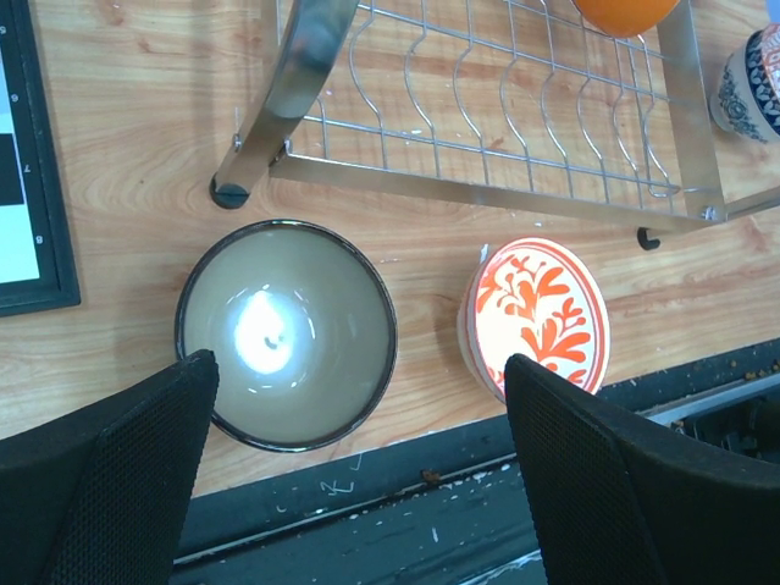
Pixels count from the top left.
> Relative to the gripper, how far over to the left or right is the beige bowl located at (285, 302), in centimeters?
It's 4.5 centimeters to the left.
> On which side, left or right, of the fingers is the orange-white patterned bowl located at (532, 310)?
Confirmed: right.
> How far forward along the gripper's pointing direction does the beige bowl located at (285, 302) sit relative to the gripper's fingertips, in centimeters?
Roughly 11.0 centimeters.
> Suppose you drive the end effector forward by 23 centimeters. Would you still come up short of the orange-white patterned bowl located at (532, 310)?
No
